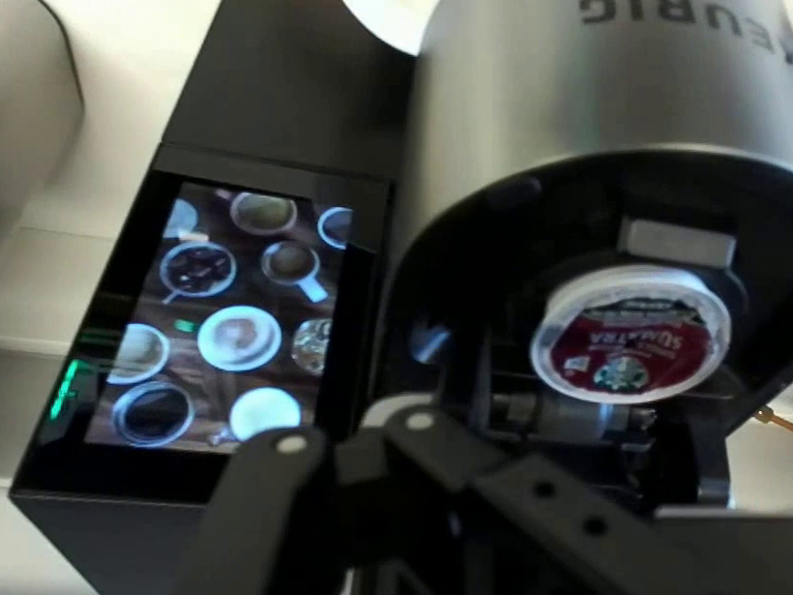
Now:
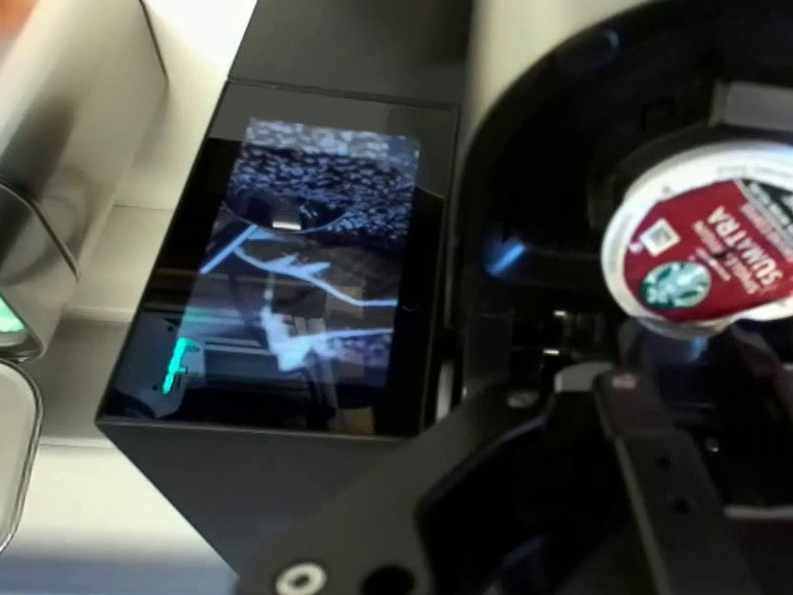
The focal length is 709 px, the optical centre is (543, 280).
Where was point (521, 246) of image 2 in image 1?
[445, 333]
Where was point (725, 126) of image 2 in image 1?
[631, 255]
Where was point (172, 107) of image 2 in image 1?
[87, 128]
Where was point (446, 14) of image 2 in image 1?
[381, 85]
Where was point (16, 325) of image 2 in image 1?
out of view
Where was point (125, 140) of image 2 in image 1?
[35, 167]
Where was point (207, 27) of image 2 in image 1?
[131, 57]
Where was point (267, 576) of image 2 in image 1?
on the gripper
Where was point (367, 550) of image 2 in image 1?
on the gripper
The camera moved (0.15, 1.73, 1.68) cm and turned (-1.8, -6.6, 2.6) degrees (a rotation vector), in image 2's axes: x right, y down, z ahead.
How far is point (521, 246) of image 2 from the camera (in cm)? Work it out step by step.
Match in image 1: (445, 333)
Lens distortion: small
Corrected for the turn = (445, 333) rotated by (1.8, 6.6, -2.6) degrees = (529, 313)
Shift in y = 313 - 246 = 67 px
Pixels from centre = 313 - 280 = 33 px
Depth = (focal length * move down - pixels from centre * move ahead) / shift = (709 * 1.73 - 33 * 1.68) / 67 = (1226.57 - 55.44) / 67 = 1171.13 / 67 = 17.5 cm
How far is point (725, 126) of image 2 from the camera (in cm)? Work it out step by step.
Match in image 1: (631, 255)
Lens distortion: small
Corrected for the turn = (631, 255) rotated by (1.8, 6.6, -2.6) degrees = (714, 226)
Shift in y = 226 - 126 = 100 px
Pixels from centre = 226 - 280 = -54 px
Depth = (focal length * move down - pixels from centre * move ahead) / shift = (709 * 1.73 - (-54) * 1.68) / 100 = (1226.57 - (-90.72)) / 100 = 1317.29 / 100 = 13.2 cm
